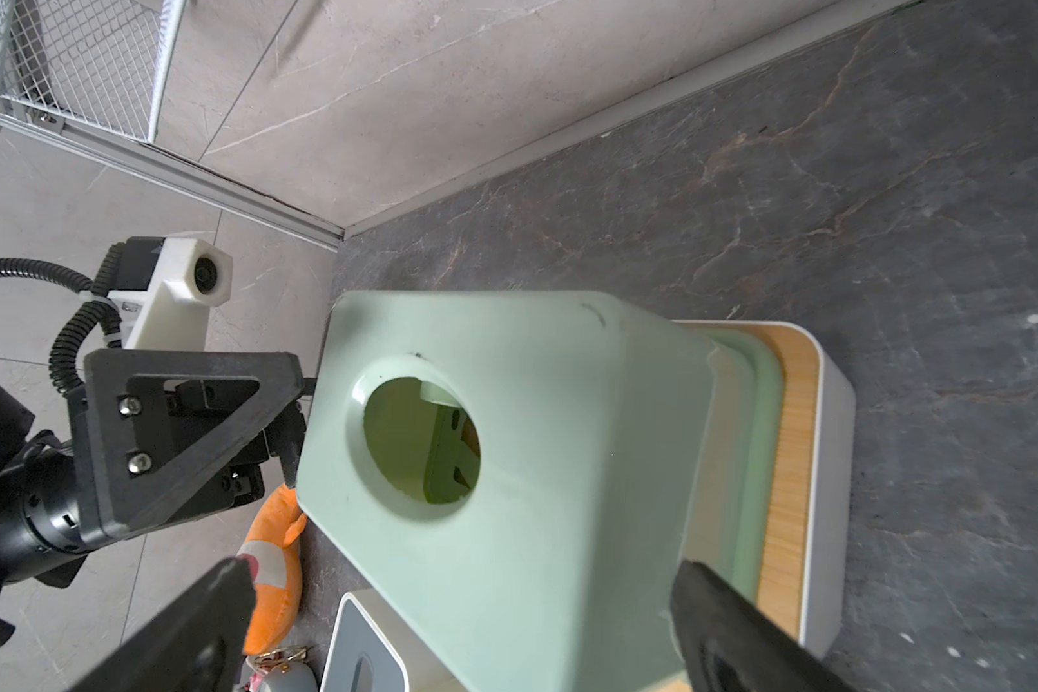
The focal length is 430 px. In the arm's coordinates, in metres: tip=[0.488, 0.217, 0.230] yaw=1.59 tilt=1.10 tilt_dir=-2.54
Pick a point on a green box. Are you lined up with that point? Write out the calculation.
Green box: pixel (541, 481)
Spot straight below the gripper: (534, 573)
Gap right in the image ≈ 0.003 m
Gap up in the image ≈ 0.020 m
Image right, in the arm's axes = (cos(yaw), sin(yaw)) = (cos(1.59), sin(1.59)) = (-0.019, 1.000)
Image up, in the arm's axes = (-sin(yaw), cos(yaw)) = (-1.000, -0.019)
Move = gap right × image right + gap up × image up = 0.003 × (-0.019, 1.000) + 0.020 × (-1.000, -0.019) = (-0.020, 0.003) m
Goal = tip + move = (0.488, 0.217) + (-0.020, 0.003) = (0.468, 0.220) m
Length of the move = √((-0.020)² + 0.003²) = 0.02022 m
Lined up (within 0.02 m)? 0.02022 ≥ 0.02, so no
